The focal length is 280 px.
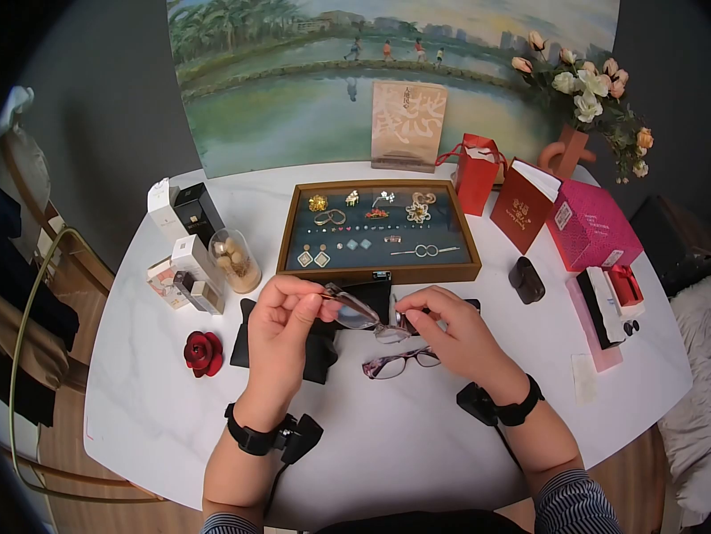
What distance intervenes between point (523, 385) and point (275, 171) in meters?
0.719

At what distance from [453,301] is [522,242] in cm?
35.6

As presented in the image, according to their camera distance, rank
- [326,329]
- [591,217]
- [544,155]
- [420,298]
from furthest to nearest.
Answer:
[544,155] > [591,217] > [326,329] > [420,298]

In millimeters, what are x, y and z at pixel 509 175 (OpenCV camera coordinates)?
(301, -189, 463)

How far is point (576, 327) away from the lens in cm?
39.4

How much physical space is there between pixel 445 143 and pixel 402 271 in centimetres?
43.8

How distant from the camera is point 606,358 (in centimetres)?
32.2

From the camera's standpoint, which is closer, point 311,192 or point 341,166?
point 311,192

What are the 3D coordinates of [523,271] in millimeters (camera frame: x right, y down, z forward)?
(300, 4, 426)

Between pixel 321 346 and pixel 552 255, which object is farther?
pixel 552 255

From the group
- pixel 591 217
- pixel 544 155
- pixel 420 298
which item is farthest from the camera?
pixel 544 155

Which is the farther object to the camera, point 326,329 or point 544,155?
point 544,155

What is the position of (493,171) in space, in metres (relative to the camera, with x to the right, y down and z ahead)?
(0.266, -0.193, 0.469)

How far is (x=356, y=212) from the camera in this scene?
1.850ft

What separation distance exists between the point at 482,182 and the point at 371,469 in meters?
0.548

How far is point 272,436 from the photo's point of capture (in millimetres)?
239

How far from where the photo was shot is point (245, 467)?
0.217 meters

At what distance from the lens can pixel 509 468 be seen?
10.78 inches

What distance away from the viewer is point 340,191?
1.925 ft

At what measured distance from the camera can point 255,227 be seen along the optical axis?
22.32 inches

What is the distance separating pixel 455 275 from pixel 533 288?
0.490 ft

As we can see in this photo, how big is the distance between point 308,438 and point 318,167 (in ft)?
2.083

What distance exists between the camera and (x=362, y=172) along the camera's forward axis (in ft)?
2.110
